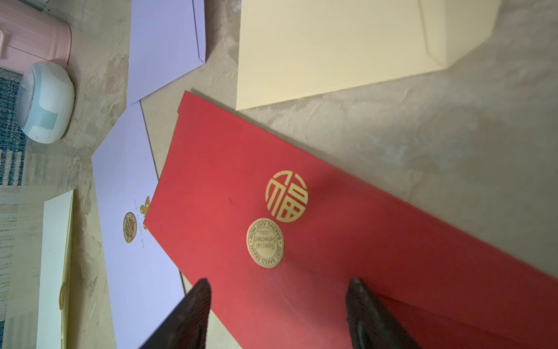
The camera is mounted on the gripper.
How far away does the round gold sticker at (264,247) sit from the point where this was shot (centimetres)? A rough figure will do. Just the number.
12
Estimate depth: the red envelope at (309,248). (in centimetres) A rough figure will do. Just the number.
11
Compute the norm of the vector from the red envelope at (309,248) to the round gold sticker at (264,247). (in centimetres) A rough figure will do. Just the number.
3
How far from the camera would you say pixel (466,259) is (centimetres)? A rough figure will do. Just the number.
8
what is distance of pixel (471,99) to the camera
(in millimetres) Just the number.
83
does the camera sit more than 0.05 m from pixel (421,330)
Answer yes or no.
yes
